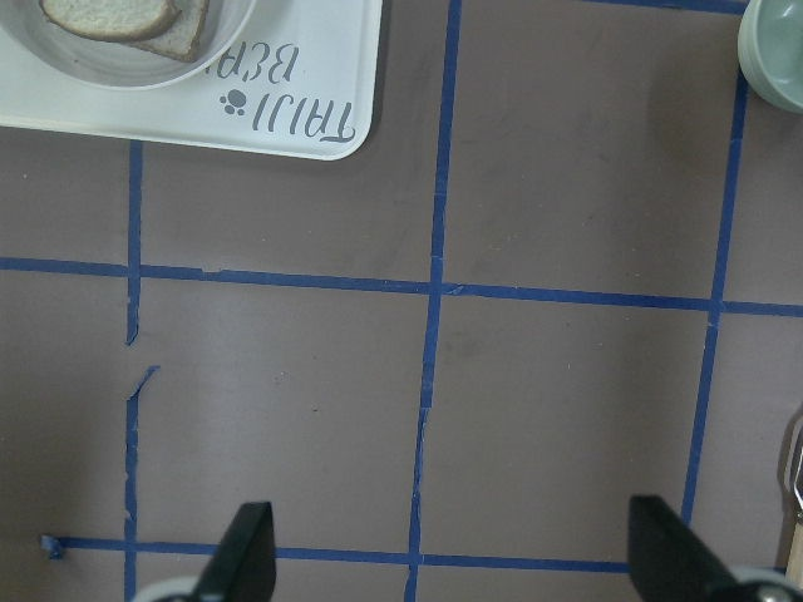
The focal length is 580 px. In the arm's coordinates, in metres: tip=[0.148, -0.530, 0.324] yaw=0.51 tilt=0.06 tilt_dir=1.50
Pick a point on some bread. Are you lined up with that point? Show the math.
Bread: at (95, 19)
Where the gripper would land: (407, 346)
Offset right in the picture: about -0.212 m
Offset up in the picture: about 0.244 m
Picture right, in the arm's axes = (cos(yaw), sin(yaw)) = (cos(0.51), sin(0.51)) = (0.873, 0.488)
Picture up, in the arm's axes = (-sin(yaw), cos(yaw)) = (-0.488, 0.873)
Move = offset right * picture right + offset up * picture up = -0.212 * (0.873, 0.488) + 0.244 * (-0.488, 0.873) = (-0.304, 0.110) m
New position = tip + move = (0.148, -0.530) + (-0.304, 0.110) = (-0.156, -0.420) m
Length of the move = sqrt((-0.304)^2 + 0.110^2) = 0.323 m
Lined up (within 0.02 m)? 0.323 >= 0.02, so no
